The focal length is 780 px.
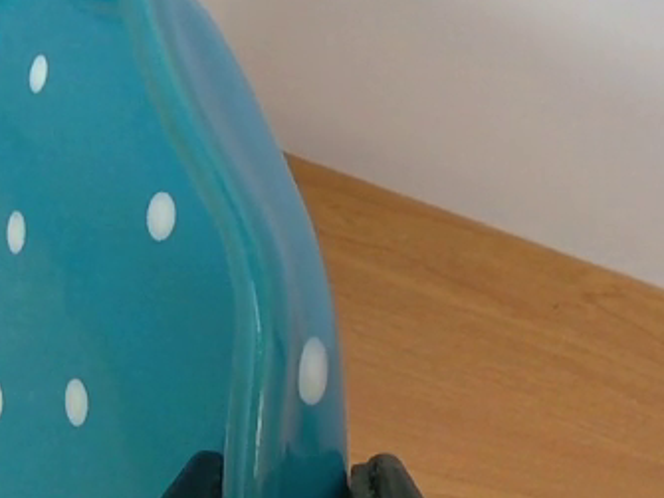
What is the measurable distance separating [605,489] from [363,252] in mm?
172

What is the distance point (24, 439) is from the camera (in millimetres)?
142

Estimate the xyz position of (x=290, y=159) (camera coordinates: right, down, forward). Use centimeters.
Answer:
(-2.5, -5.2, 45.4)

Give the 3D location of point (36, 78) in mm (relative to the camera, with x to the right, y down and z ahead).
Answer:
(-55, -32, 141)

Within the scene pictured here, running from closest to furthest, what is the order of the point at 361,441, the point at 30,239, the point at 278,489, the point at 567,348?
the point at 278,489 < the point at 30,239 < the point at 361,441 < the point at 567,348

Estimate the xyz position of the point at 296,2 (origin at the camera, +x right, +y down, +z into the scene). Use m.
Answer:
(-0.017, -0.114, 0.355)

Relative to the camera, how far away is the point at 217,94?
3.68 inches

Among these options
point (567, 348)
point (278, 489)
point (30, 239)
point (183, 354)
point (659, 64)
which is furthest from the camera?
point (567, 348)

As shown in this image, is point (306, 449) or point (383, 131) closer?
point (306, 449)

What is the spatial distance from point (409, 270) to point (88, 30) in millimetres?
323

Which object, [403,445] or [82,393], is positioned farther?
[403,445]

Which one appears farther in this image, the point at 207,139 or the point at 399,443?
the point at 399,443

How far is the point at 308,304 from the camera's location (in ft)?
0.274

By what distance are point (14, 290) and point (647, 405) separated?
1.215 ft

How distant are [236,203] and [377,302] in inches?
13.53

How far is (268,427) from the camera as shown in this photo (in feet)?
0.250

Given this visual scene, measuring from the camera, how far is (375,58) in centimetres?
37.2

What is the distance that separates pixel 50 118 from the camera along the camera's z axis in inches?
5.43

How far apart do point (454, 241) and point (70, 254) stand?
33.8cm

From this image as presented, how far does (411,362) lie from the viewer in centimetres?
41.1

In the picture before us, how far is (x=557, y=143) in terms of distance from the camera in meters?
0.386

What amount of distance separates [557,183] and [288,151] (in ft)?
0.499

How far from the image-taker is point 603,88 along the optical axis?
349 millimetres
